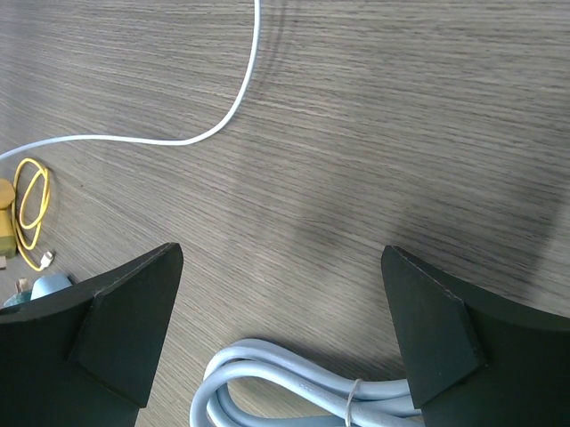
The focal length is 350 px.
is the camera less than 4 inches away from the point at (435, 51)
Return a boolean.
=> false
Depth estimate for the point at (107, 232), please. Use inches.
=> 11.1 inches
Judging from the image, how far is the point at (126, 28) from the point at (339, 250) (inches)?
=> 8.9 inches
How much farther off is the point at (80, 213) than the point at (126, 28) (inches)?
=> 2.0 inches
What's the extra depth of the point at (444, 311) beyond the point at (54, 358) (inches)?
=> 0.8 inches
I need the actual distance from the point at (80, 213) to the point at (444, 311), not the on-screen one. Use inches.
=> 12.2 inches
